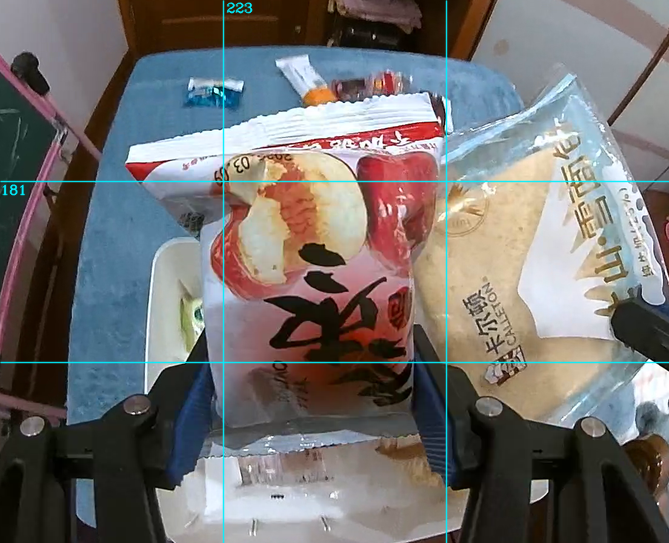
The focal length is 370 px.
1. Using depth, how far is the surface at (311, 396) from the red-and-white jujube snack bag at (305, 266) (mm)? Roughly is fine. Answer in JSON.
{"estimate_mm": 34}
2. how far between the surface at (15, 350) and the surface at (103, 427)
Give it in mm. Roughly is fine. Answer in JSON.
{"estimate_mm": 1131}
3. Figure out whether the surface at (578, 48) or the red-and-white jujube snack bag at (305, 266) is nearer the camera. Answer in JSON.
{"estimate": "red-and-white jujube snack bag at (305, 266)"}
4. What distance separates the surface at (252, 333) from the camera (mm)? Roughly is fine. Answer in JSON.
{"estimate_mm": 84}
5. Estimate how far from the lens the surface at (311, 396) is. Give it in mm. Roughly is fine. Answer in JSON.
{"estimate_mm": 90}
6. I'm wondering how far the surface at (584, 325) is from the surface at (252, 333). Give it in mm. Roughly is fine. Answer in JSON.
{"estimate_mm": 126}
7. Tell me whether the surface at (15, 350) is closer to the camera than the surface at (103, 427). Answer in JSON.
{"estimate": false}
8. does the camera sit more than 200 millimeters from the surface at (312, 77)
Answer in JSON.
{"estimate": true}
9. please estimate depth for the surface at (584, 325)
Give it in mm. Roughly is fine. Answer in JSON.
{"estimate_mm": 124}
